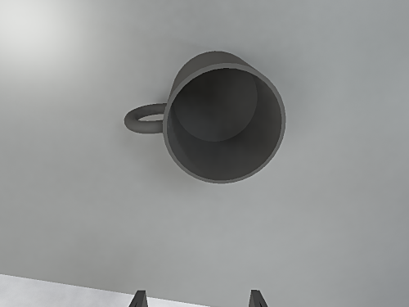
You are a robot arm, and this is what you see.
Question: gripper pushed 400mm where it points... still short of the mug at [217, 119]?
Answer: no

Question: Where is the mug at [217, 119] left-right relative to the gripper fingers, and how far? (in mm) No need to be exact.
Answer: 20mm right

